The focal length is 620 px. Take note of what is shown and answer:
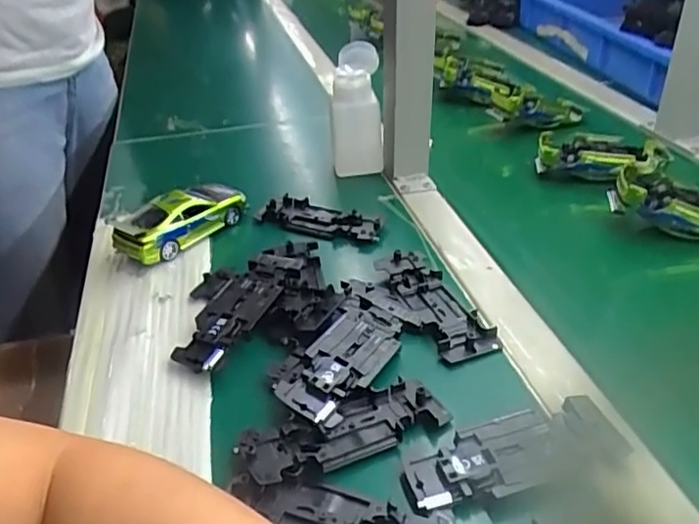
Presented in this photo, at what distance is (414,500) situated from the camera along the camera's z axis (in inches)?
13.07

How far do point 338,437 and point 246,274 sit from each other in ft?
0.56

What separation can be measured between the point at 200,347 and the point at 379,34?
2.797ft

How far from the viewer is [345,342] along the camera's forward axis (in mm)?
423

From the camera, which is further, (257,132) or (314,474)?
(257,132)

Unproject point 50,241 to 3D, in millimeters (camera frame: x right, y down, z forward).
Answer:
(-434, -29, 892)

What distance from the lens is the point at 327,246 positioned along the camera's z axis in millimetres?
565

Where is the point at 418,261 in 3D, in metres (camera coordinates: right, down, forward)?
(0.057, 0.000, 0.508)

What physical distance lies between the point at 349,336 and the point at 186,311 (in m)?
0.14

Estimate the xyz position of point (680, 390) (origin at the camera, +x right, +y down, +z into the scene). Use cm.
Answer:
(38.5, 14.9, 71.5)

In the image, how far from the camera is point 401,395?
397 millimetres

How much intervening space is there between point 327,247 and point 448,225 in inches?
4.68

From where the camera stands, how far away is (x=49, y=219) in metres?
0.87

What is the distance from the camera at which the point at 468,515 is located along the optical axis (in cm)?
32.5

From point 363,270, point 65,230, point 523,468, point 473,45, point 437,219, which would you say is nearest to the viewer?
point 523,468

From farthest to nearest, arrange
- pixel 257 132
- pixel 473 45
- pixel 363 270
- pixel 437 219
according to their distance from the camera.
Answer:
pixel 473 45, pixel 257 132, pixel 437 219, pixel 363 270

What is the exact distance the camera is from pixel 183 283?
1.710 ft

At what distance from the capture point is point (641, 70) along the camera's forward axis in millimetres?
823

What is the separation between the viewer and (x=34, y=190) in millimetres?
822

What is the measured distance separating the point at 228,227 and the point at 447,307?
0.764 ft

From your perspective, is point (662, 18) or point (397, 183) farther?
point (662, 18)

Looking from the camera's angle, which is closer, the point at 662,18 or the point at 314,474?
the point at 314,474
